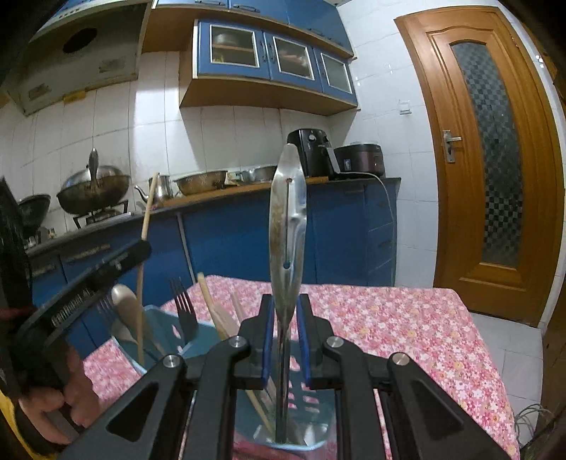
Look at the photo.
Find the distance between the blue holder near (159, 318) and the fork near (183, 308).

0.052 metres.

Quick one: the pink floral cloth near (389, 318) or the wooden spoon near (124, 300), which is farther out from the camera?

The pink floral cloth.

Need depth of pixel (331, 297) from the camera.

0.374 metres.

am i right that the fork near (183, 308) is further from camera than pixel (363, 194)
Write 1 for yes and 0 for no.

0

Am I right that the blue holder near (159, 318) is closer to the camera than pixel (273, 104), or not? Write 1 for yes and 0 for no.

1

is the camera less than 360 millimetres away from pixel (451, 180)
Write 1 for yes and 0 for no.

0

